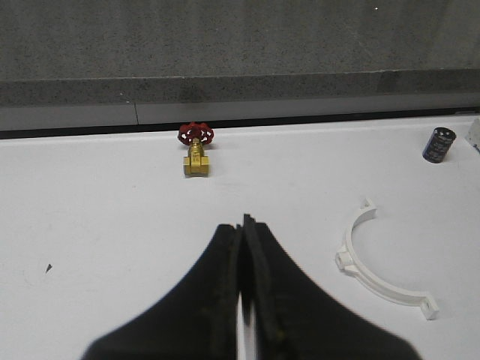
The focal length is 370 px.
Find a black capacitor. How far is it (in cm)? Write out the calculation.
Pixel: (442, 138)
Endpoints: (431, 161), (447, 129)
Size in pixels = √((447 − 431)² + (161 − 129)²) = 36 px
Real size ≈ 5.1 cm
Distance from the camera = focal length × real size / size in pixels = 370 × 5.1 / 36 = 52.4 cm
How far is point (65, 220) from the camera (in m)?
0.444
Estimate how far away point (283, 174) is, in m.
0.520
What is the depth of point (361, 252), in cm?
42.8
